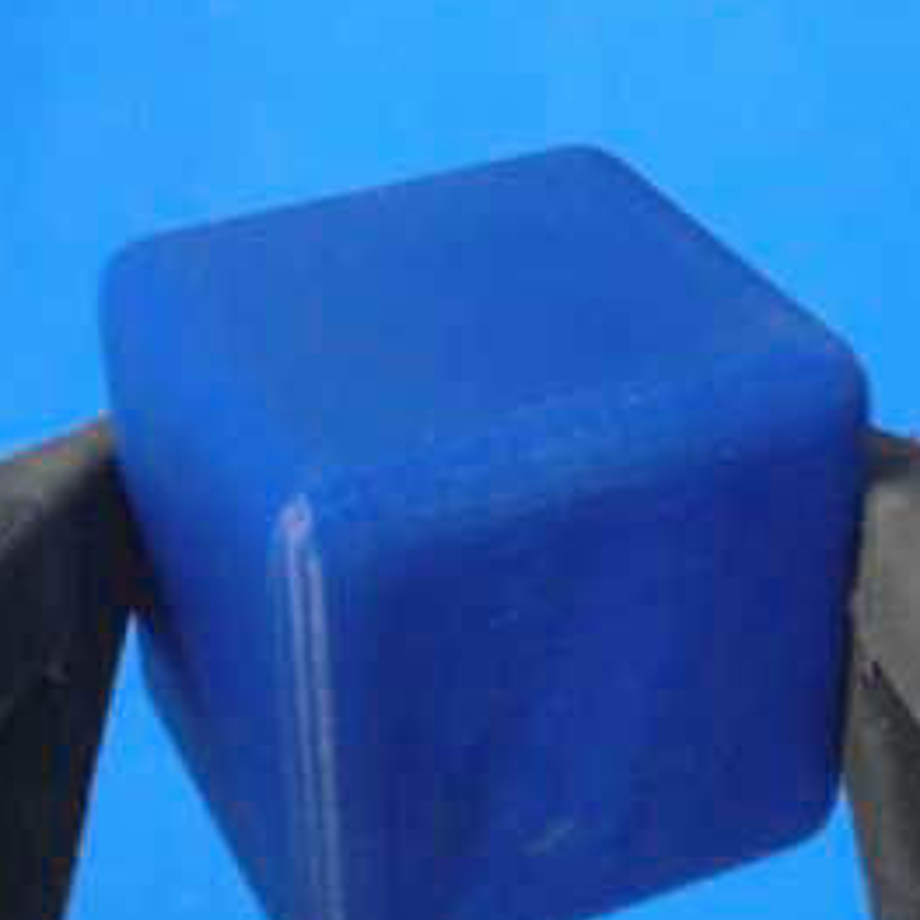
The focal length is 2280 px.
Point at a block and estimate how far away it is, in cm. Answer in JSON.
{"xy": [480, 561], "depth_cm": 12.8}
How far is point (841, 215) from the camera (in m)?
0.386
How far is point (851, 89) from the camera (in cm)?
39.3
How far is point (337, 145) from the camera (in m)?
0.375
